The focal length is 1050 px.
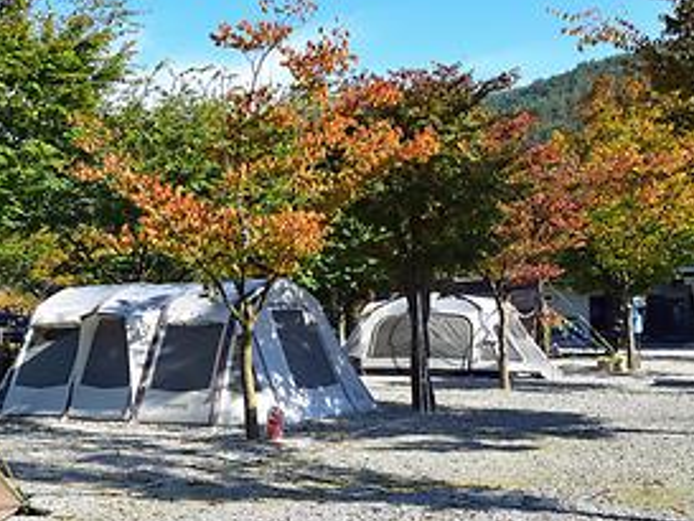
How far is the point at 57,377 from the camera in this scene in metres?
14.3

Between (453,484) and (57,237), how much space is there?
49.4 feet

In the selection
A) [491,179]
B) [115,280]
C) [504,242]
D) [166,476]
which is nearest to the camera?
[166,476]

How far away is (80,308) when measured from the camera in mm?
14133

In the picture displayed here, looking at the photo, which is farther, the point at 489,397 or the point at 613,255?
the point at 613,255

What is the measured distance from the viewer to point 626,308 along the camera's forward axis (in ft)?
77.9

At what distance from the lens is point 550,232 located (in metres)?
19.1

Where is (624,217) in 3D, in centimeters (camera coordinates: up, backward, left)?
(81, -2173, -553)

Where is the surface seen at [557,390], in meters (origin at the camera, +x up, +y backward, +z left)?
(-2.29, -18.46, -3.65)

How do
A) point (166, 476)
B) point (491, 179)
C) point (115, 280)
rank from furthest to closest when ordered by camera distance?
point (115, 280), point (491, 179), point (166, 476)

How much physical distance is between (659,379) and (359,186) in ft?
34.9

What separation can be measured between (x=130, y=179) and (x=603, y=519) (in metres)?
5.93

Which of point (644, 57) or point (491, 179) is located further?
point (491, 179)

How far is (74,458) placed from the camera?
34.1ft

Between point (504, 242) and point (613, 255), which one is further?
point (613, 255)

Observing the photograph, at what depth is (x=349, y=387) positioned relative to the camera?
48.1ft

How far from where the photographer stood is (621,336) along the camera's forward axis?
2746cm

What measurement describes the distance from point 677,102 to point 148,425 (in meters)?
7.16

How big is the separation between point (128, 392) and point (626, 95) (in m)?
23.2

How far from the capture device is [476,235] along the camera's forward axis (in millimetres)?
14296

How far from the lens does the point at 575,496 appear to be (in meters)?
8.17

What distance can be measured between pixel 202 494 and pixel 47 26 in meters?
11.3

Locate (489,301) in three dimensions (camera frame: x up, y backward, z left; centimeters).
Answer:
(-99, -2476, -328)
